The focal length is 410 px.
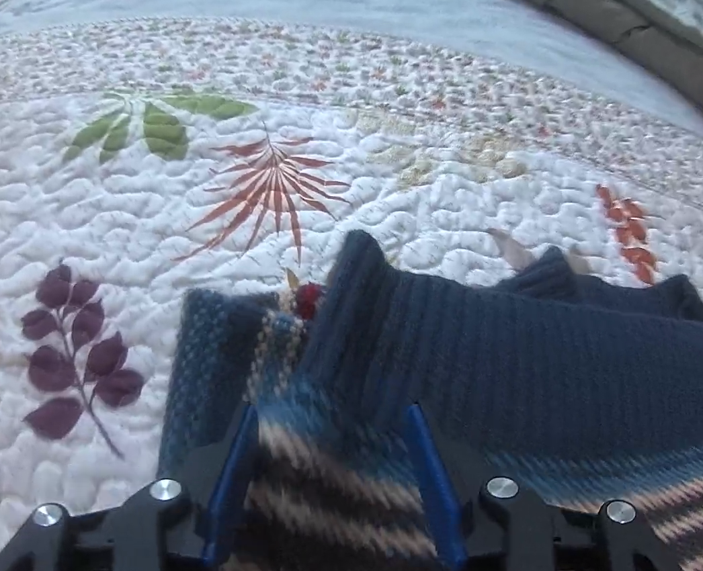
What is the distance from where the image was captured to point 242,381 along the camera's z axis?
0.154m

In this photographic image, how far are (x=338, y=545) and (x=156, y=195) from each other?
207mm

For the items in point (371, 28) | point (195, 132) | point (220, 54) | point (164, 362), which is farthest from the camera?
point (371, 28)

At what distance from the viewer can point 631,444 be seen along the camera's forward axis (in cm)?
15.3

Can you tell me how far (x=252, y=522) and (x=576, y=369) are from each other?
156mm

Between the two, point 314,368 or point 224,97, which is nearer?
point 314,368

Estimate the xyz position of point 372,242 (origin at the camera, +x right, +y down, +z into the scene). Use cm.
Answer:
(1.0, -2.0, 19.2)

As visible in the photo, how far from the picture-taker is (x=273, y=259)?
0.701 feet

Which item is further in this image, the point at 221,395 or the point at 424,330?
the point at 424,330

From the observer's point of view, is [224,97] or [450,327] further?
[224,97]

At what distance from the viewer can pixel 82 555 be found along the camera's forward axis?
57 mm

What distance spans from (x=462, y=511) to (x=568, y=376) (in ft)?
0.410

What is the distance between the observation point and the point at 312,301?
0.182m

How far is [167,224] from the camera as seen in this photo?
0.212 m

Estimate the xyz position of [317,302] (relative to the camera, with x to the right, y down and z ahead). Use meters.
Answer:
(-0.015, 0.007, 0.178)

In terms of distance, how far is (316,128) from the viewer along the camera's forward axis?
27.8cm

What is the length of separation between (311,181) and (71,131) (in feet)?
0.602

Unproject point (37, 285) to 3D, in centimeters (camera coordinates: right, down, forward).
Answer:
(-16.6, -0.2, 17.3)

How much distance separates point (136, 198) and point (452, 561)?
235mm

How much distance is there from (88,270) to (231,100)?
0.554 feet

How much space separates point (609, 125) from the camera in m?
0.367

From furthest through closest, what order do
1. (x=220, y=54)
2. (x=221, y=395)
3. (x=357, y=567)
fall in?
(x=220, y=54) > (x=221, y=395) > (x=357, y=567)

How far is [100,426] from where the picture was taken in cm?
15.2
